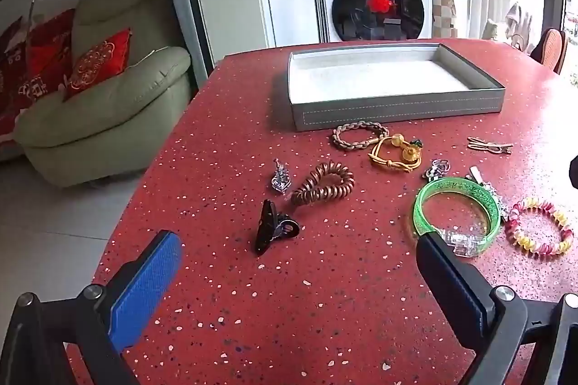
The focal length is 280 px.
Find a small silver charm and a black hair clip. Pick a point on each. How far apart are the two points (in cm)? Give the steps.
Small silver charm: at (280, 182), depth: about 26.0 cm
Black hair clip: at (275, 225), depth: about 19.8 cm
Difference across the image: about 2.5 cm
Depth difference = 26.0 - 19.8 = 6.2 cm
Total distance = sqrt(difference across the image^2 + depth difference^2) = sqrt(2.5^2 + 6.2^2) = 6.7 cm
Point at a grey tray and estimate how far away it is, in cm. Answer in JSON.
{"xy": [401, 82], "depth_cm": 40.4}
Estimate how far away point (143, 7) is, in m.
1.264
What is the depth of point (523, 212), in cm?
18.7
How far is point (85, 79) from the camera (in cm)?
106.0
